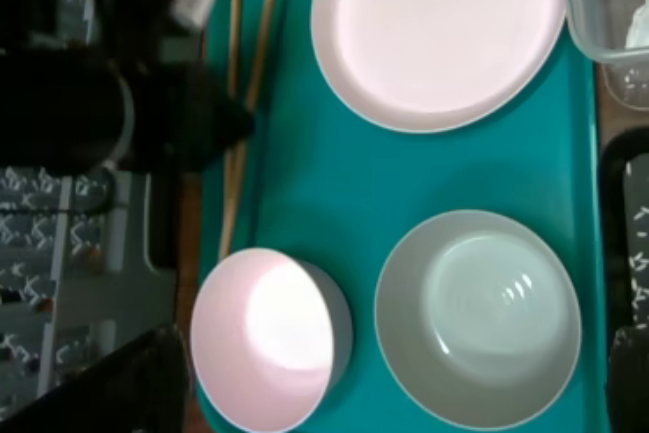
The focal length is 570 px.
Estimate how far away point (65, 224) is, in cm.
40.3
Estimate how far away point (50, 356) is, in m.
0.391
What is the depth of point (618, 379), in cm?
9.0
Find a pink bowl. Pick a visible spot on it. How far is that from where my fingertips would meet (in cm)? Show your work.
Where the fingertips would meet: pixel (393, 357), depth ≈ 9.5 cm
Pink bowl: pixel (271, 322), depth ≈ 42.4 cm
Ahead = object depth - fingertip depth = 42.4 - 9.5 = 32.9 cm
Right of the fingertips ≈ -9.1 cm
Down from the fingertips ≈ 9.6 cm
Distance = sqrt(ahead^2 + right^2 + down^2) = sqrt(32.9^2 + (-9.1)^2 + 9.6^2) = 35.5 cm
